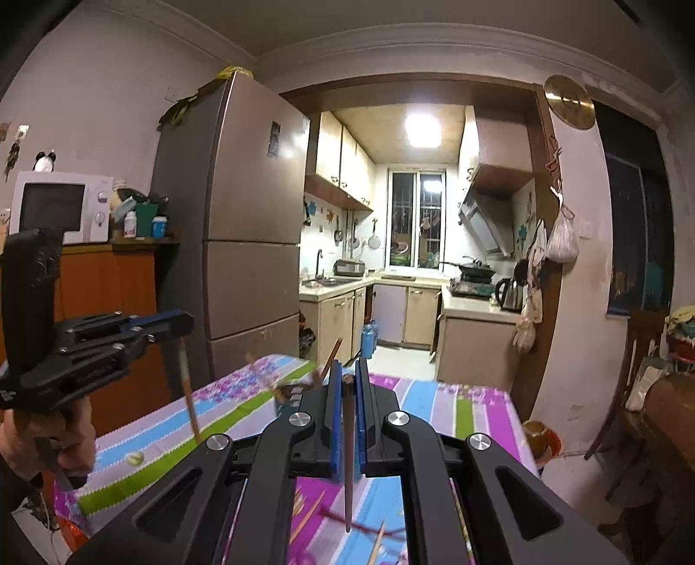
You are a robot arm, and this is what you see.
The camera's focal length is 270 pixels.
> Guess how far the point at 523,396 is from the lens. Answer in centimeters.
The camera is 121.7 centimeters from the point at 523,396.
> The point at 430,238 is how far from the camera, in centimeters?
It's 339.0 centimeters away.
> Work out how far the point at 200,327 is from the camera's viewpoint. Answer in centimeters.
About 87.5 centimeters from the camera.
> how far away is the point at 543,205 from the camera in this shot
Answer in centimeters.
The depth is 108.8 centimeters.
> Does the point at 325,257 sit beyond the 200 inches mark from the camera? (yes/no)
no
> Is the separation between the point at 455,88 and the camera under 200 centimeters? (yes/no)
yes
